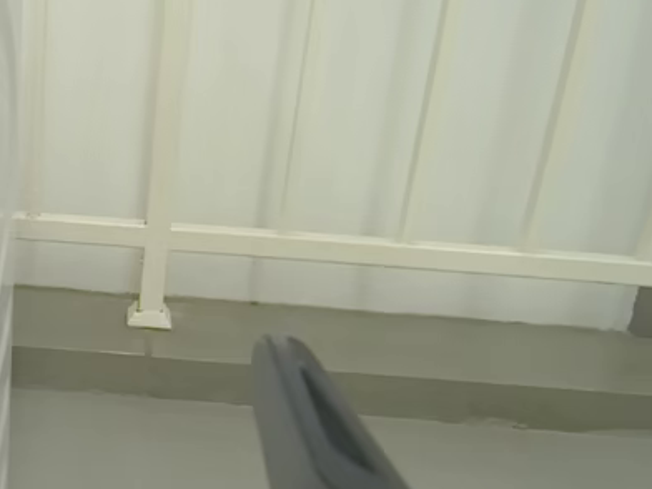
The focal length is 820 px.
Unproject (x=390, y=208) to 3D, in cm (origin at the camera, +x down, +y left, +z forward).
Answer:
(-6.5, -10.1, 159.4)

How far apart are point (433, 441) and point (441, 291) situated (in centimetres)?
40.4

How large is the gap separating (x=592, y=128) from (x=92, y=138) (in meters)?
0.887

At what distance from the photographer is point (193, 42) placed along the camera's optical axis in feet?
4.760

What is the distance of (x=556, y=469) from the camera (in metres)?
1.328

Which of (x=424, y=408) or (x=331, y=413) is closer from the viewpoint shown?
(x=331, y=413)

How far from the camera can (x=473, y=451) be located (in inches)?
52.79

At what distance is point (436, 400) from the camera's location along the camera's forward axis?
1410 millimetres

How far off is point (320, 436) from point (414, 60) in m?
1.484

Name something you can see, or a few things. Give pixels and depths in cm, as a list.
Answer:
- white railing (498, 258): 156.8 cm

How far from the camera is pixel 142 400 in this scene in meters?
1.277

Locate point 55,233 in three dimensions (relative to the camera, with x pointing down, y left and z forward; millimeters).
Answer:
(-24, 467, 1375)

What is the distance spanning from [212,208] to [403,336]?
1.351 ft

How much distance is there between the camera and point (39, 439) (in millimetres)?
1107

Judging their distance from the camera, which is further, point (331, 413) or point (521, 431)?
point (521, 431)

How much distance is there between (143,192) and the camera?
1.480 meters

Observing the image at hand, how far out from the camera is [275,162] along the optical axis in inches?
60.36
